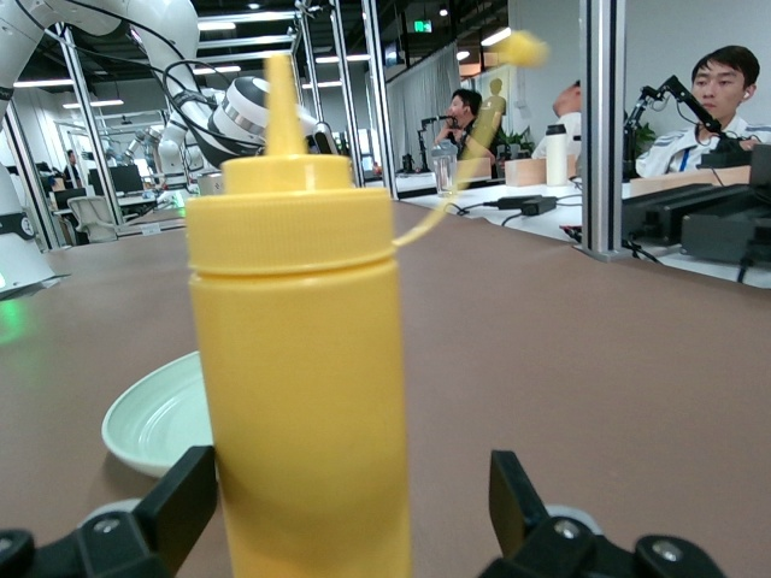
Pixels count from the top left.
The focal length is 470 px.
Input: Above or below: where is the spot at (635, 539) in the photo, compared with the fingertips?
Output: below
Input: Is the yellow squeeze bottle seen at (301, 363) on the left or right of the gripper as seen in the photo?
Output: left
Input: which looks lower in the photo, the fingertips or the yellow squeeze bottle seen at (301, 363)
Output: the fingertips
